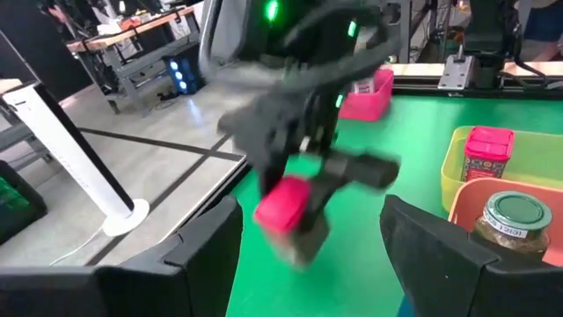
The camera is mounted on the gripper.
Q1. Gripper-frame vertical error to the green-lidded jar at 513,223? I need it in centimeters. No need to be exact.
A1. Move 8 centimeters down.

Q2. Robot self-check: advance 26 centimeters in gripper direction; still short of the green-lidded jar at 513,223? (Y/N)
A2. N

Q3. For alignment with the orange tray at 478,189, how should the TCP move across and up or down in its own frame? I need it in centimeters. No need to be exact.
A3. Move 21 centimeters to the right and 9 centimeters down.

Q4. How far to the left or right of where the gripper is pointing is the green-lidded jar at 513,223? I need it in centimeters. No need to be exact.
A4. Estimate: 18 centimeters to the right.

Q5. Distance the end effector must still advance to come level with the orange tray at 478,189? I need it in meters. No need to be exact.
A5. Still 0.20 meters.

